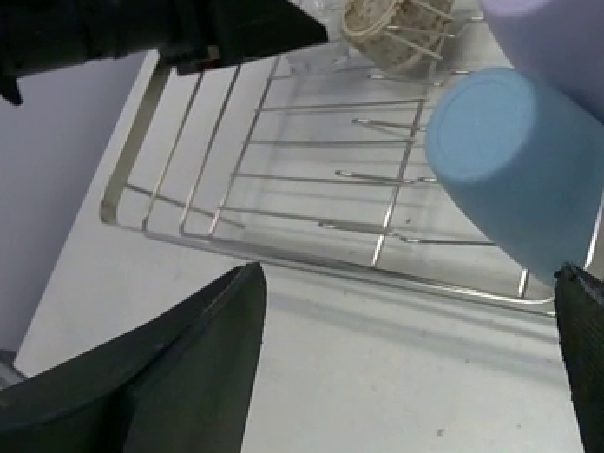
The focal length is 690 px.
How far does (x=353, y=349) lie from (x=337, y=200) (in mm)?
114

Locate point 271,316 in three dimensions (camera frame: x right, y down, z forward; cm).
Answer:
(-2.1, 6.6, 52.2)

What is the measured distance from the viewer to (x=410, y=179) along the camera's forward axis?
45.3cm

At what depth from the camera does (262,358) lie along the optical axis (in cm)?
51.4

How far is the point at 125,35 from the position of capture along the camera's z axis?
1.418ft

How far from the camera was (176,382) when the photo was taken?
3.81 inches

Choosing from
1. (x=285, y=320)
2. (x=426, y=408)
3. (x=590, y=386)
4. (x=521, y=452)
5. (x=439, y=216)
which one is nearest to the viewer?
(x=590, y=386)

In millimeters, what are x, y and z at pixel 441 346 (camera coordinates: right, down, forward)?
(82, 70, 399)

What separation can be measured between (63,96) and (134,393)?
837mm

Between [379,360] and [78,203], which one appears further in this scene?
[78,203]

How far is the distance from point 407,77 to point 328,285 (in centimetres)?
16.1

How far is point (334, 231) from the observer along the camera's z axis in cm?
50.0

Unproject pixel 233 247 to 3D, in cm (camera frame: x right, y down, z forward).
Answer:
(-5.1, 1.5, 54.9)

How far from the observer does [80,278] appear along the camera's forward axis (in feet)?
2.56

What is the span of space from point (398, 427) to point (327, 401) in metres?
0.06

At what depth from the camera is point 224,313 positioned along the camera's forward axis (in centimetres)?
11.9

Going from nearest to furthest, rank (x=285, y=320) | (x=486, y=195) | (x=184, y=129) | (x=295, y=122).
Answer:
(x=486, y=195)
(x=285, y=320)
(x=295, y=122)
(x=184, y=129)

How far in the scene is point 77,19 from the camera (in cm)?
41.6

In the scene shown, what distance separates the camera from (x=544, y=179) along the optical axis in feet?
0.79

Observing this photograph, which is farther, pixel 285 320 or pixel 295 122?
pixel 295 122

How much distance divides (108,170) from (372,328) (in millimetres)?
483

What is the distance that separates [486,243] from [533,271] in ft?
0.31

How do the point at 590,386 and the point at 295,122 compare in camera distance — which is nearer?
the point at 590,386
